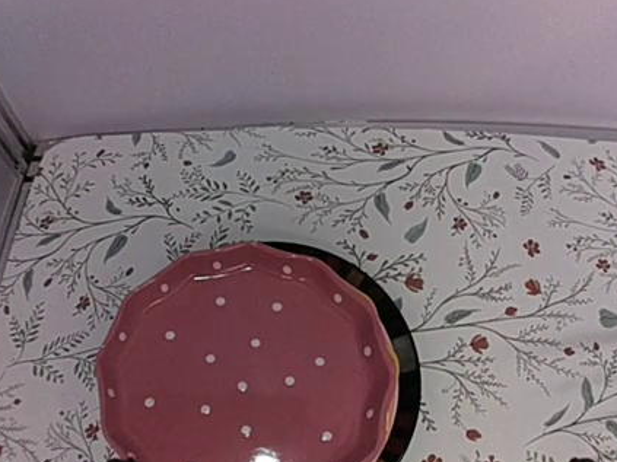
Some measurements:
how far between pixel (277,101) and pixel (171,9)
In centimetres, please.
approx. 14.4 centimetres
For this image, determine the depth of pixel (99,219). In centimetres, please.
approx. 45.1 centimetres
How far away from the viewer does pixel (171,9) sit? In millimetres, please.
approx. 394 millimetres
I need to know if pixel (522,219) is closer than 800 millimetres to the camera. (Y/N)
Y
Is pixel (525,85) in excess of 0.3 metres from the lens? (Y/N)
Y
